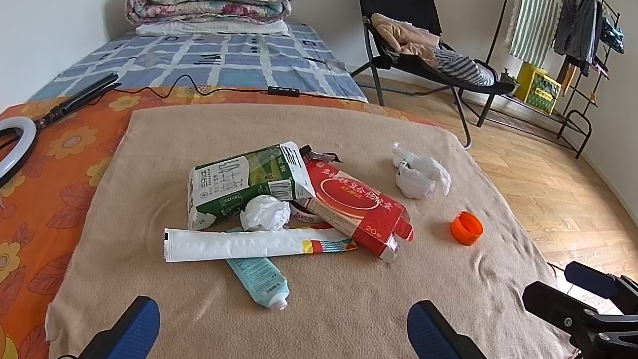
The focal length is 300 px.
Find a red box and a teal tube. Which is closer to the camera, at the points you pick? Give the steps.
Red box: at (356, 207), depth ~ 33.9 cm
Teal tube: at (263, 276), depth ~ 28.1 cm
Comparison: 28.1 < 33.9
Closer: teal tube
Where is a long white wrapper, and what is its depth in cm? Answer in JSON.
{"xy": [245, 244], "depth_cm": 28.8}
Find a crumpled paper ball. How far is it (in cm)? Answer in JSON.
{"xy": [264, 214], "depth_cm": 28.3}
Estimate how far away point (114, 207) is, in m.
0.329
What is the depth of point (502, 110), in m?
1.839
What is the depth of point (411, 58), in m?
0.898
